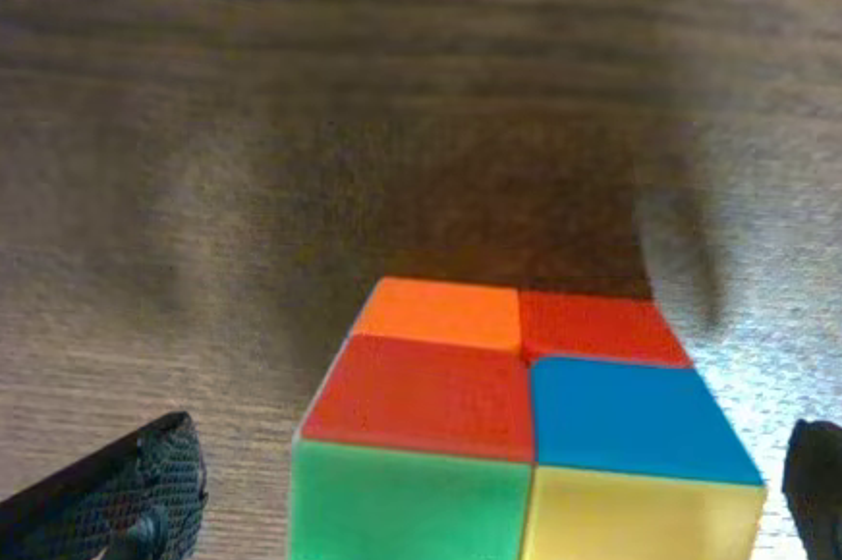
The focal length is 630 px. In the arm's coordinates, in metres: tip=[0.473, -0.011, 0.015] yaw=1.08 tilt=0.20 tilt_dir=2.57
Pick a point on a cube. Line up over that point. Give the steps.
Cube: at (528, 452)
Going straight down, the gripper lands at: (499, 381)
Gap right in the image ≈ 0.003 m
Gap up in the image ≈ 0.018 m, after correcting for the viewing angle (in raw pixels, the point is below the landing spot)
Image right, in the arm's axes = (cos(yaw), sin(yaw)) = (cos(1.08), sin(1.08)) = (0.471, 0.882)
Image up, in the arm's axes = (-sin(yaw), cos(yaw)) = (-0.882, 0.471)
Move = gap right · image right + gap up · image up = 0.003 · (0.471, 0.882) + 0.018 · (-0.882, 0.471) = (-0.014, 0.011) m
New position = tip + move = (0.473, -0.011) + (-0.014, 0.011) = (0.459, 0.000) m
Distance to move = √((-0.014)² + 0.011²) = 0.018 m
Lined up already (within 0.02 m)? 0.018 < 0.02, so yes
